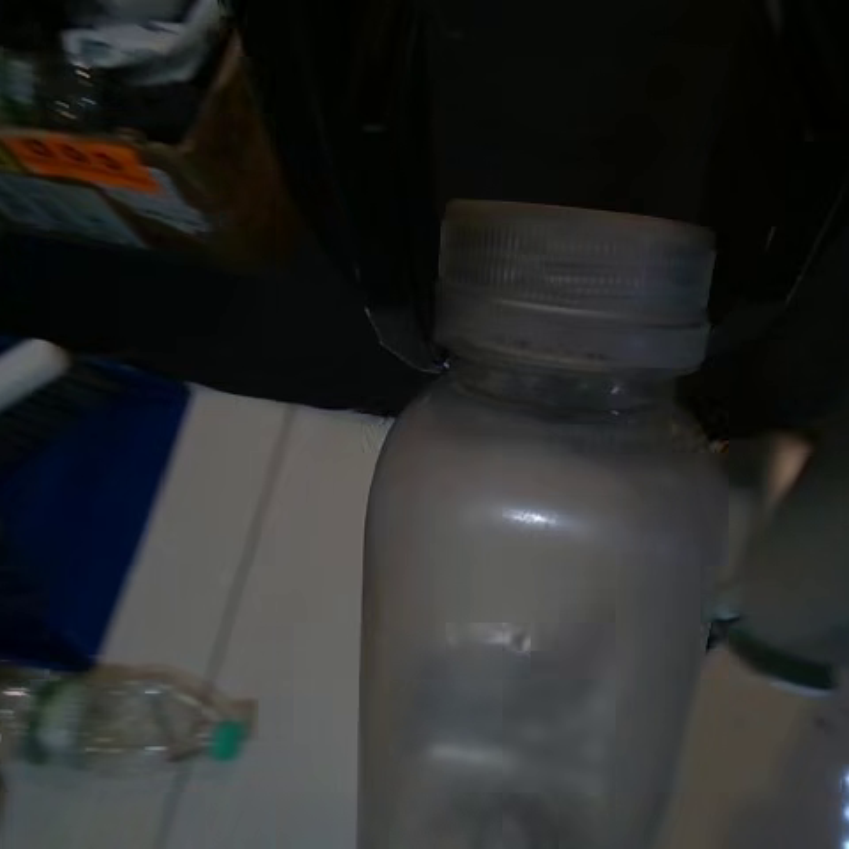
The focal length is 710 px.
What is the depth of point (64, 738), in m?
0.457
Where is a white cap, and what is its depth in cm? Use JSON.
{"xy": [563, 287], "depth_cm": 8.0}
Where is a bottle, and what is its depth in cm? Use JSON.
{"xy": [126, 720], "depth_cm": 47.7}
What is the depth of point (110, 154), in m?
0.440
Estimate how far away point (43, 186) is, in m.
0.499
